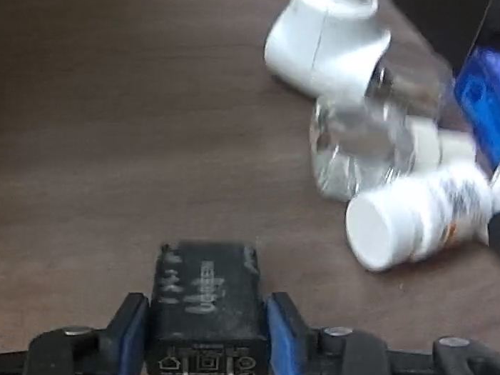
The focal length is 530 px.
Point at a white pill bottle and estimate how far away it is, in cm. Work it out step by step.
Location: (401, 221)
Edges: (406, 176), (432, 254)
Apparent span = √((432 − 406)² + (254 − 176)²) = 82 px
Real span ≈ 3.1 cm
Depth = focal length × real span ÷ apparent span = 530 × 3.1 ÷ 82 = 20.0 cm
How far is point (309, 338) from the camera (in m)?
0.110
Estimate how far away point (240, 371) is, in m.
0.142
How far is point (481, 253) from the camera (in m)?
0.213
